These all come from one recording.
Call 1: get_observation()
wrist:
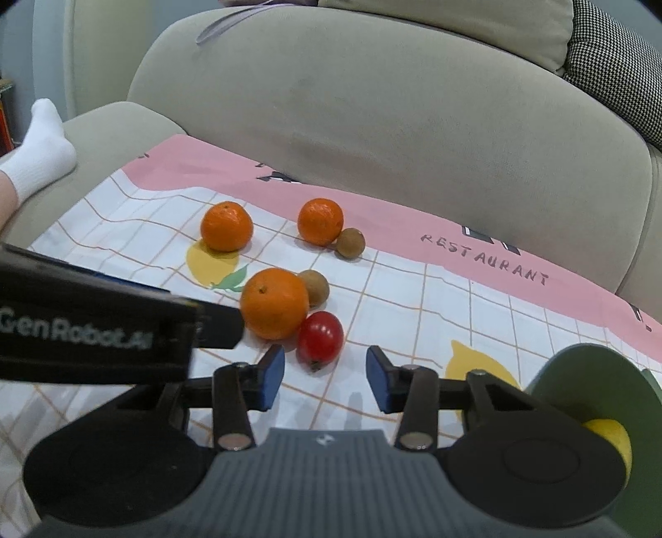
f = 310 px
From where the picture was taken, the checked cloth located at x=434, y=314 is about 242 mm away.
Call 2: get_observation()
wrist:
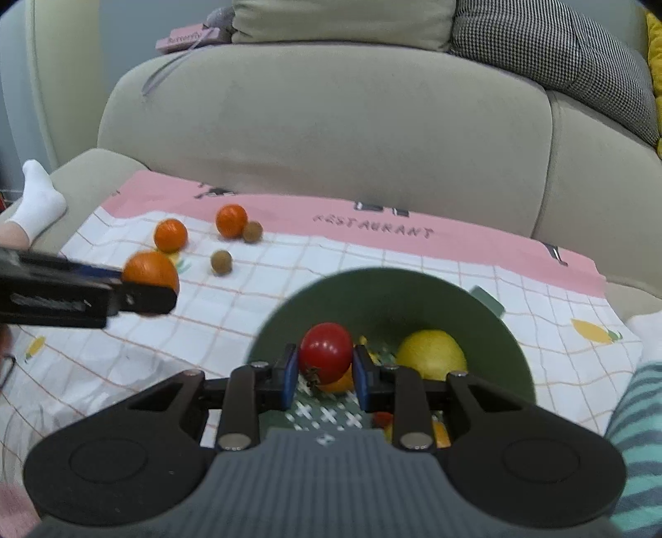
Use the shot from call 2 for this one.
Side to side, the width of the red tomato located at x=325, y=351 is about 26 mm.
